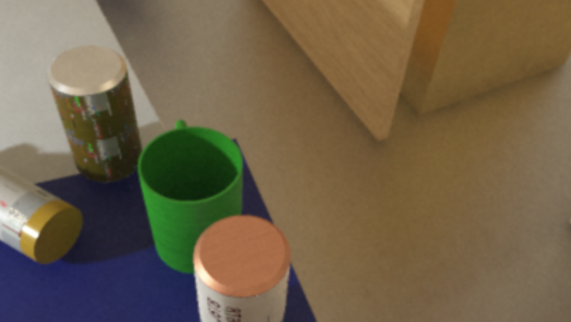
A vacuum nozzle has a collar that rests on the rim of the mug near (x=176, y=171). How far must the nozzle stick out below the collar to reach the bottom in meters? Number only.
0.098
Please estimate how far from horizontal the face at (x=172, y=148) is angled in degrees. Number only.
89
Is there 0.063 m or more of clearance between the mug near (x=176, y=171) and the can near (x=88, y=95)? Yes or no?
No.
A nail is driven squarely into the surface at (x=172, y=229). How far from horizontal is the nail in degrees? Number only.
1
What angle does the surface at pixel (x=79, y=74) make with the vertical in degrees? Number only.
90
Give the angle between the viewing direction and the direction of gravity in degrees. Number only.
42
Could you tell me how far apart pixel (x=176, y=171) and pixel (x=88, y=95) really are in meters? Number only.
0.098
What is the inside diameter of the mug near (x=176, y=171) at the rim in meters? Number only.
0.078
